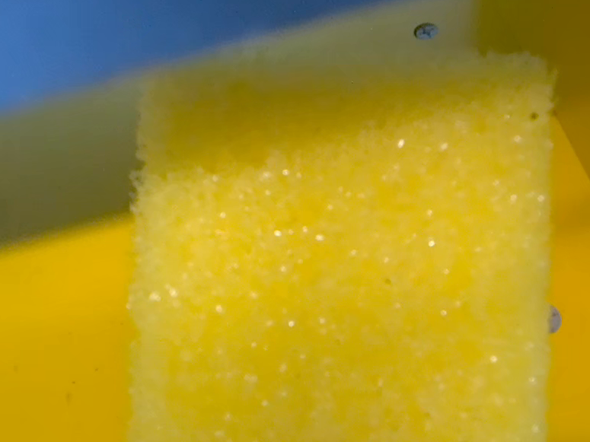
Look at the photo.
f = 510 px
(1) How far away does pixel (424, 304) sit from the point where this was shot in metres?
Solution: about 0.079 metres
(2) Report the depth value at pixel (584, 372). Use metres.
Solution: about 0.133 metres
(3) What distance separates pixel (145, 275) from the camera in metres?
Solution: about 0.082 metres
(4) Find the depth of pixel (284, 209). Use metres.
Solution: about 0.082 metres
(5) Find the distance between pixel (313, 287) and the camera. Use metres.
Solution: about 0.079 metres
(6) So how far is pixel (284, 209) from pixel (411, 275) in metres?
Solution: about 0.022 metres
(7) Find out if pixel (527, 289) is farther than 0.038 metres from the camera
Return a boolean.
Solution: true
